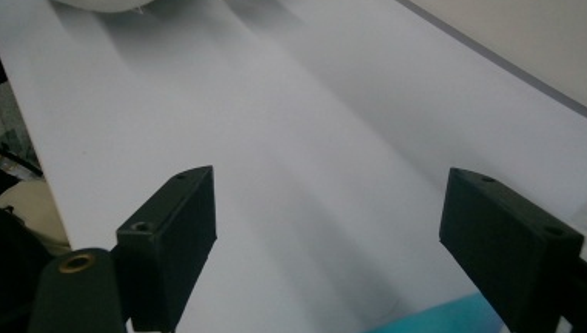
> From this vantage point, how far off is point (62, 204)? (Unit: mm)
around 238 mm
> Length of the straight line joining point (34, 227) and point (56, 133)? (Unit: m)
around 0.136 m
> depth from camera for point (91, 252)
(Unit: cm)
around 6.5 cm
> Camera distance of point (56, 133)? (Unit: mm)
around 271 mm
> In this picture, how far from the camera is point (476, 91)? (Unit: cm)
around 20.1 cm
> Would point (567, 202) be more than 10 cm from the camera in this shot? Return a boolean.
true
